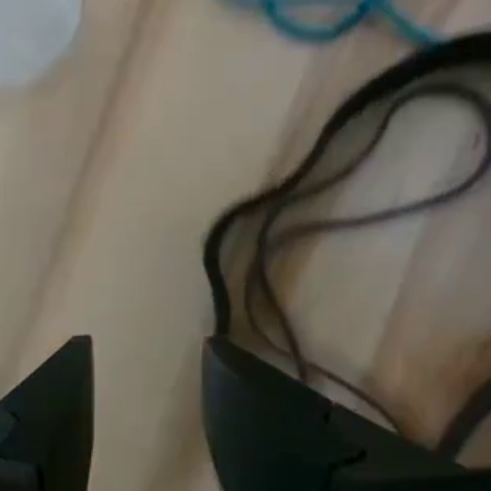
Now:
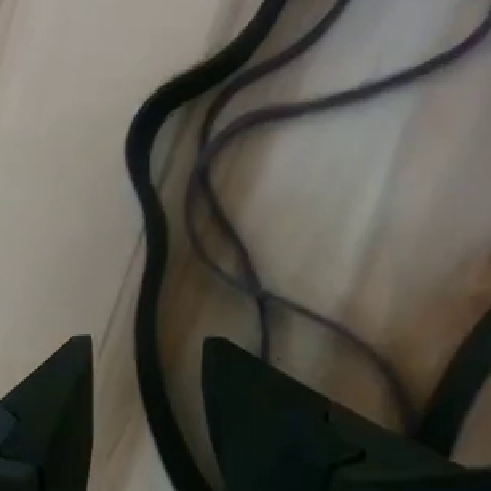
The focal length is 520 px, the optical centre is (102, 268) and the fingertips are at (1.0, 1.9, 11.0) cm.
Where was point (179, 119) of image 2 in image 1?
[244, 224]
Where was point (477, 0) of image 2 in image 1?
[471, 155]
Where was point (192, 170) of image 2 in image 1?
[252, 263]
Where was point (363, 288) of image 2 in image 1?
[381, 365]
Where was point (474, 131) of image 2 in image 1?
[469, 250]
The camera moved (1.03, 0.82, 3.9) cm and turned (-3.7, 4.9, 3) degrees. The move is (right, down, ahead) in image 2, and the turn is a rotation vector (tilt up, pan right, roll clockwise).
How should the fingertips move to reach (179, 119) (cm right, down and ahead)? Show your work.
Same point in image 1: (244, 224)
Lens distortion: small
Corrected for the turn = (244, 224) rotated by (3.7, -4.9, -3) degrees = (195, 185)
Disparity in y = 185 - 119 = 66 px
Pixels from centre = 185 - 268 = -83 px
Depth = (focal length · move down - pixels from centre · move ahead) / disparity = (520 · 0.82 - (-83) · 3.9) / 66 = (426.4 - (-323.7)) / 66 = 750.1 / 66 = 11.4 cm
Right of the camera = (x - centre x) · depth / focal length = (179 - 102) · 11.4 / 520 = 1.7 cm
Down from the camera = (y - centre y) · depth / focal length = (119 - 268) · 11.4 / 520 = -3.3 cm
From the fingertips = (right, down, depth) - fingertips = (1.7, -3.3, 11.4) - (1.0, 1.9, 11.0) = (0.7, -5.2, 0.4) cm
Between the fingers? no
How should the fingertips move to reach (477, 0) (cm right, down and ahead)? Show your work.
Same point in image 1: (471, 155)
Lens distortion: small
Corrected for the turn = (471, 155) rotated by (3.7, -4.9, -3) degrees = (406, 109)
Disparity in y = 109 - 0 = 109 px
Pixels from centre = 109 - 268 = -159 px
Depth = (focal length · move down - pixels from centre · move ahead) / disparity = (520 · 0.82 - (-159) · 3.9) / 109 = (426.4 - (-620.1)) / 109 = 1046.5 / 109 = 9.6 cm
Right of the camera ≈ 7.1 cm
Down from the camera ≈ -5.0 cm
From the fingertips = (right, down, depth) - fingertips = (7.1, -5.0, 9.6) - (1.0, 1.9, 11.0) = (6.1, -6.9, -1.4) cm
Between the fingers? no
